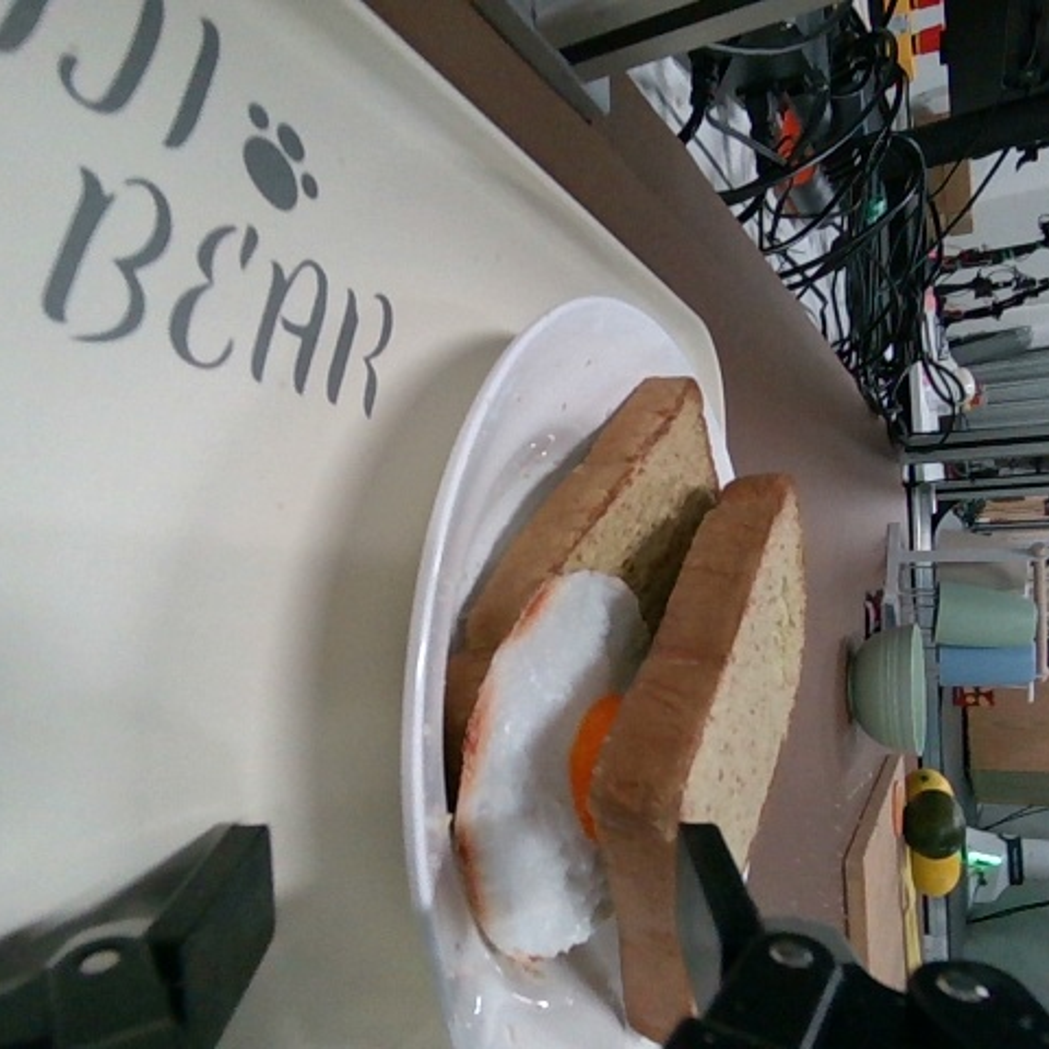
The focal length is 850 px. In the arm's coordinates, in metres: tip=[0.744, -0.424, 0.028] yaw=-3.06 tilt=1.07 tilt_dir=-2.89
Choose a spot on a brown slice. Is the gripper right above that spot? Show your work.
Brown slice: pixel (691, 748)
Spot straight below the gripper: (438, 848)
Error right in the picture ≈ 0.035 m
Error up in the picture ≈ 0.017 m
Picture right, in the arm's axes = (cos(yaw), sin(yaw)) = (cos(-3.06), sin(-3.06)) = (-0.997, -0.082)
Picture up, in the arm's axes = (-sin(yaw), cos(yaw)) = (0.082, -0.997)
Move = error right × picture right + error up × picture up = 0.035 × (-0.997, -0.082) + 0.017 × (0.082, -0.997) = (-0.034, -0.020) m
Goal = tip + move = (0.744, -0.424) + (-0.034, -0.020) = (0.710, -0.444) m
Length of the move = √((-0.034)² + (-0.020)²) = 0.039 m
Lined up (within 0.02 m)? 0.039 ≥ 0.02, so no
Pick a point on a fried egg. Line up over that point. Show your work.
Fried egg: pixel (575, 645)
Spot straight below the gripper: (438, 848)
Error right in the picture ≈ 0.044 m
Error up in the picture ≈ 0.038 m
Picture right, in the arm's axes = (cos(yaw), sin(yaw)) = (cos(-3.06), sin(-3.06)) = (-0.997, -0.082)
Picture up, in the arm's axes = (-sin(yaw), cos(yaw)) = (0.082, -0.997)
Move = error right × picture right + error up × picture up = 0.044 × (-0.997, -0.082) + 0.038 × (0.082, -0.997) = (-0.041, -0.041) m
Goal = tip + move = (0.744, -0.424) + (-0.041, -0.041) = (0.703, -0.465) m
Length of the move = √((-0.041)² + (-0.041)²) = 0.058 m
Already lined up (within 0.02 m)? 0.058 ≥ 0.02, so no
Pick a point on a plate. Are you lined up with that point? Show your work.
Plate: pixel (536, 414)
Spot straight below the gripper: (438, 848)
Error right in the picture ≈ 0.052 m
Error up in the picture ≈ 0.097 m
Picture right, in the arm's axes = (cos(yaw), sin(yaw)) = (cos(-3.06), sin(-3.06)) = (-0.997, -0.082)
Picture up, in the arm's axes = (-sin(yaw), cos(yaw)) = (0.082, -0.997)
Move = error right × picture right + error up × picture up = 0.052 × (-0.997, -0.082) + 0.097 × (0.082, -0.997) = (-0.044, -0.101) m
Goal = tip + move = (0.744, -0.424) + (-0.044, -0.101) = (0.700, -0.525) m
Length of the move = √((-0.044)² + (-0.101)²) = 0.110 m
Lined up (within 0.02 m)? 0.110 ≥ 0.02, so no
